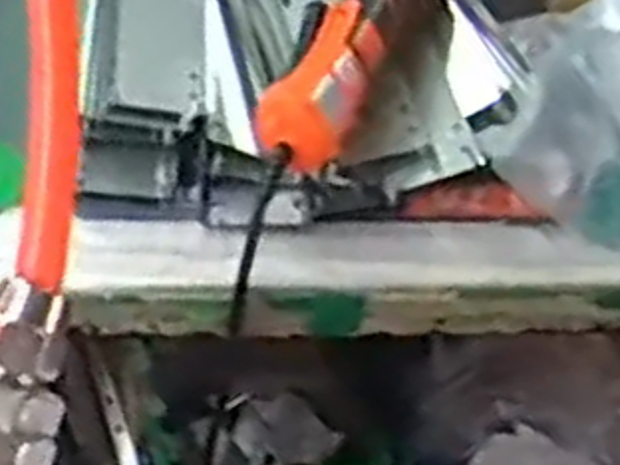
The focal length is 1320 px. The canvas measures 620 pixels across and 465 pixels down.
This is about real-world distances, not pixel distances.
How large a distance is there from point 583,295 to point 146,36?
0.959ft

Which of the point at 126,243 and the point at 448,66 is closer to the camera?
the point at 126,243

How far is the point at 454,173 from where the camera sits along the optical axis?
76.2 cm

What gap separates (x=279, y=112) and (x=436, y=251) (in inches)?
4.93

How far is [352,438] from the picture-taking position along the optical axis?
103.3 cm

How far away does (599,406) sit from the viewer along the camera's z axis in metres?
1.037

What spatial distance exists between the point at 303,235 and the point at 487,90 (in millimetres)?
154

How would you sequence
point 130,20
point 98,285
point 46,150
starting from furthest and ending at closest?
1. point 130,20
2. point 98,285
3. point 46,150

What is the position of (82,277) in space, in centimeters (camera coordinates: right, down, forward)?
(-12.1, 2.4, 70.5)

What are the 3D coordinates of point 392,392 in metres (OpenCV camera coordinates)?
(0.063, 0.122, 1.011)

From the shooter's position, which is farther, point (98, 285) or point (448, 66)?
point (448, 66)

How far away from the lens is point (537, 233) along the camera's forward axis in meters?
0.770

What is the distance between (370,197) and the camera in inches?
29.77

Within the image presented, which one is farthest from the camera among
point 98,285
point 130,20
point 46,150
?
point 130,20

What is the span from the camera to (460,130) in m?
0.773

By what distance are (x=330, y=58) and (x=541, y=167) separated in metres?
0.149

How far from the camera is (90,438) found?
1.101 m

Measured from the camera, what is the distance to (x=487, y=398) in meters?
1.015

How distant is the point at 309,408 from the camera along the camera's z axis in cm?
102.3

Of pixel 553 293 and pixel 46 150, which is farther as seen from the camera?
pixel 553 293

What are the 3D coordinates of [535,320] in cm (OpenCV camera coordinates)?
(12.9, 5.0, 75.5)

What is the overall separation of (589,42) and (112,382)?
53.6 centimetres

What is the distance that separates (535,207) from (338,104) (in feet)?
0.478
